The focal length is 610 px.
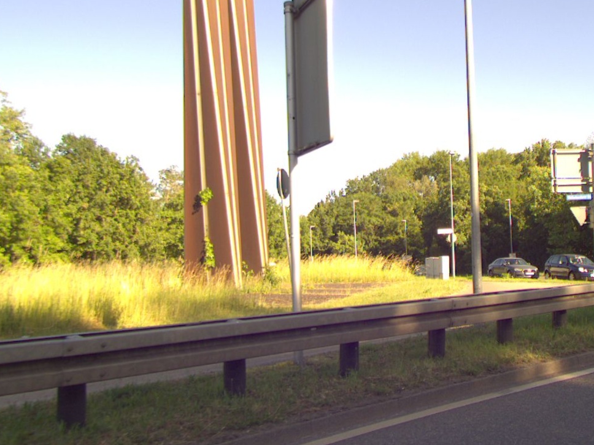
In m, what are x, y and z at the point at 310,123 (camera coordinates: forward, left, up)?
(6.81, -0.17, 1.06)

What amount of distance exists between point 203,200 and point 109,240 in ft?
142

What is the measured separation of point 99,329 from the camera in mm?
9860

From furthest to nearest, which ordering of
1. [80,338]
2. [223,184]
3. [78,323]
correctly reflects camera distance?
[223,184] > [78,323] > [80,338]

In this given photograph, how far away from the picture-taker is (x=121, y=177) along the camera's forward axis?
216ft

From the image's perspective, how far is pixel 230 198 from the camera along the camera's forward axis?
1900 cm

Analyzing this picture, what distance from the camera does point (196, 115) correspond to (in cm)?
1912

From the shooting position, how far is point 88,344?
9.16 meters

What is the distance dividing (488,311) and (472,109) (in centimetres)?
373

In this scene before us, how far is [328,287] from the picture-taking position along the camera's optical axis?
65.1 feet

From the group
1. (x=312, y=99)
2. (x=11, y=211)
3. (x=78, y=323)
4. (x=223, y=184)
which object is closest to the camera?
(x=312, y=99)

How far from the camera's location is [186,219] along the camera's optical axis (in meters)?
19.4

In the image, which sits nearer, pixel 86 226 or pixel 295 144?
pixel 295 144

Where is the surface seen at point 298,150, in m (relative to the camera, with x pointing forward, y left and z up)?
(6.90, -0.03, 0.78)

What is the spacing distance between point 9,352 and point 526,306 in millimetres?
6747

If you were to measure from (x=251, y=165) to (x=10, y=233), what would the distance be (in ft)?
125

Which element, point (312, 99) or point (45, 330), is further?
point (45, 330)

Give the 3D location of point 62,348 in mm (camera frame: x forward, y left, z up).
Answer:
(8970, 3317, -1737)

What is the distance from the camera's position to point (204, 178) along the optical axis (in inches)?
756

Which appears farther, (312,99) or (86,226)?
(86,226)

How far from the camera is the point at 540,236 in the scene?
235ft

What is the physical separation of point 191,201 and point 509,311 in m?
13.7

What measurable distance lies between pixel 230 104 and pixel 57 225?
4097cm
